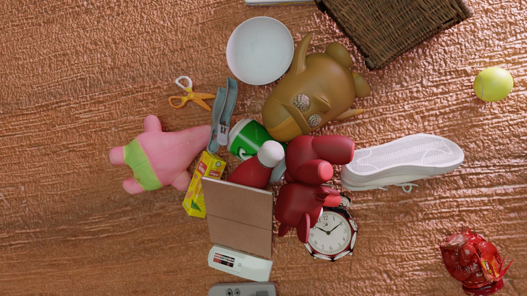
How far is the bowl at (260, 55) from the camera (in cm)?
81.4
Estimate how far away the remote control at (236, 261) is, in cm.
82.4
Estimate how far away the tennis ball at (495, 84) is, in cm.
71.9
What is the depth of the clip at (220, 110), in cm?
78.8
